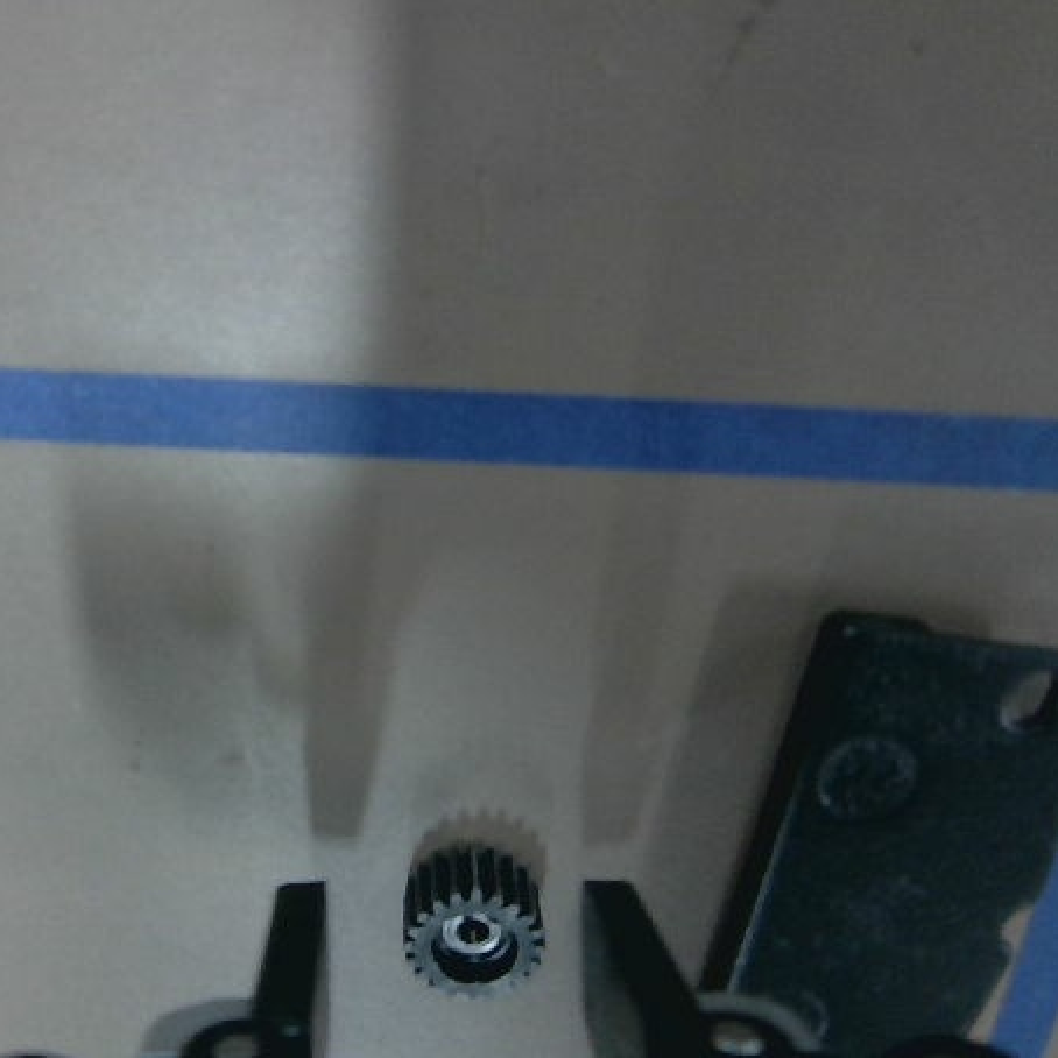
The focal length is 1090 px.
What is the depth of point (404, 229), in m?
0.140
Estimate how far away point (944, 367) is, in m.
0.146
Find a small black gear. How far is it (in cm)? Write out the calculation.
Position in the image: (474, 928)
Endpoints: (463, 847), (481, 993)
Size in the image = sqrt((481 - 463)^2 + (993 - 847)^2) = 147 px
Physical size: about 2.2 cm
Distance = focal length * physical size / size in the image = 1090 * 2.2 / 147 = 16.3 cm
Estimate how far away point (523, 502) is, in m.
0.154
